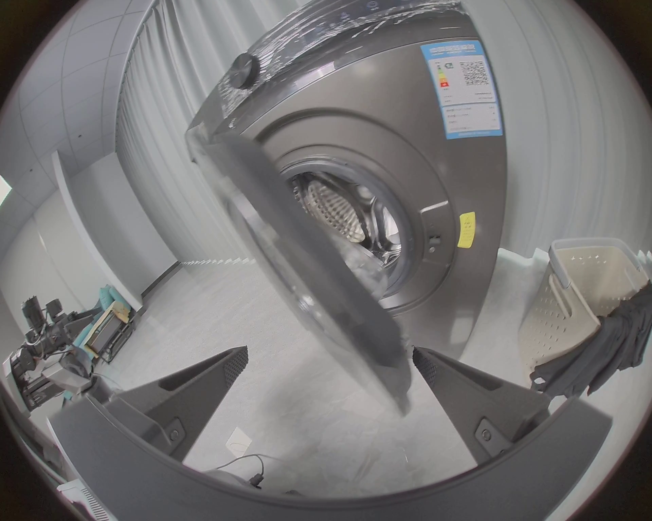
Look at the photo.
1. what is distance of the point at [355, 119] to the camera
Measure in centimetres.
roughly 18.0 cm
2. Which is at less depth: the drum located at [333, 210] or the point at [257, 279]?
the drum located at [333, 210]
3. Depth-wise, which is further back, the point at [297, 118] or the point at [481, 320]?
the point at [481, 320]
